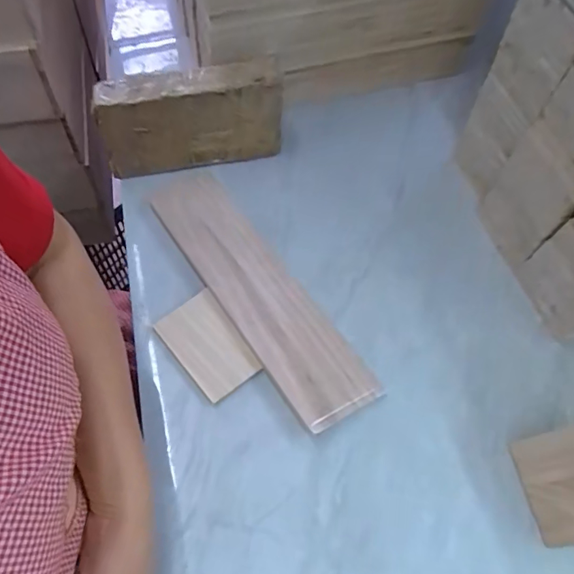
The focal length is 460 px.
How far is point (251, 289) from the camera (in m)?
0.490
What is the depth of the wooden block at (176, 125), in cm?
54.5
